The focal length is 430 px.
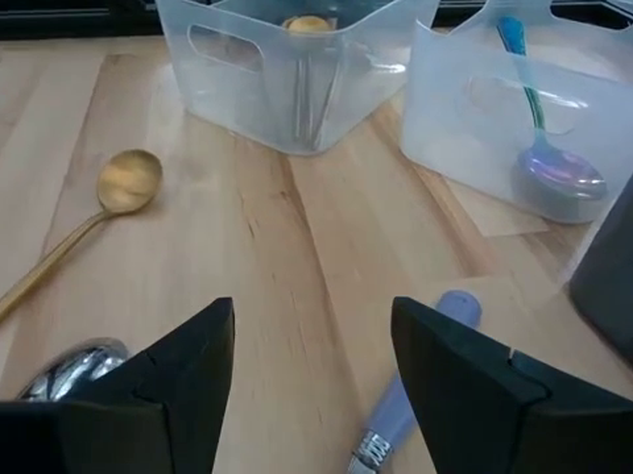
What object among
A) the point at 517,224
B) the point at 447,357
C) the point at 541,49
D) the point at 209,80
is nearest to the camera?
the point at 447,357

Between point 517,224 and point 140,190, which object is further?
point 517,224

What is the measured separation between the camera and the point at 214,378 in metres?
0.08

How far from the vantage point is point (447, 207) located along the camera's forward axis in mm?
256

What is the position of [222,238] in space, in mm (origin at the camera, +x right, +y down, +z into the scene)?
(-50, 1, 222)

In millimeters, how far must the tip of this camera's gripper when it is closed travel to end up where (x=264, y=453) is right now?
73

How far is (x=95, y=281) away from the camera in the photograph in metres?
0.20

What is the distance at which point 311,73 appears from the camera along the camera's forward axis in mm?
234

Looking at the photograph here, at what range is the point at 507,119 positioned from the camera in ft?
0.77

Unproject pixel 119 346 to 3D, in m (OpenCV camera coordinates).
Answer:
(-0.083, 0.046, 0.172)

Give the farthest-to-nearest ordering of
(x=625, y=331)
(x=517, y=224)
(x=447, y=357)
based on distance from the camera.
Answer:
(x=517, y=224), (x=625, y=331), (x=447, y=357)

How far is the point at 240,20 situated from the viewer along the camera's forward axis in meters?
0.23

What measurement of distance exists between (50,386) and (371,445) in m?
0.12

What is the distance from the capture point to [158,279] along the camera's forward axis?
19.9 centimetres

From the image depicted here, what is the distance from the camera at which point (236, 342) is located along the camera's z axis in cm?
18.0

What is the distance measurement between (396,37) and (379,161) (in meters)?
0.08

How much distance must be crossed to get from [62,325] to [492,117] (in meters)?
0.24

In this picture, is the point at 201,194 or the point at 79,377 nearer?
the point at 79,377

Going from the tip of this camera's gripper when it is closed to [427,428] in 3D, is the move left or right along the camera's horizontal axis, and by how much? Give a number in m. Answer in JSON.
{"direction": "right", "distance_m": 0.022}

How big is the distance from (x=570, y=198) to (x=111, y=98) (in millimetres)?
316

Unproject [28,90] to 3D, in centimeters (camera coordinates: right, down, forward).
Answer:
(-22.6, -11.5, 31.4)

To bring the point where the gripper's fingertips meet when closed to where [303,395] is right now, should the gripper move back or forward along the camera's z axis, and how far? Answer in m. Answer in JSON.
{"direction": "forward", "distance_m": 0.057}

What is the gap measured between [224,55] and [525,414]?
0.827 ft

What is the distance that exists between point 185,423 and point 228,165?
22.0 centimetres

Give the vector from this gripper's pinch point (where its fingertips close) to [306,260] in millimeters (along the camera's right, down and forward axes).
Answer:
(-6, -7, 108)

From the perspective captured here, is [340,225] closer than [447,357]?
No

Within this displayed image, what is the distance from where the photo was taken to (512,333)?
0.20 metres
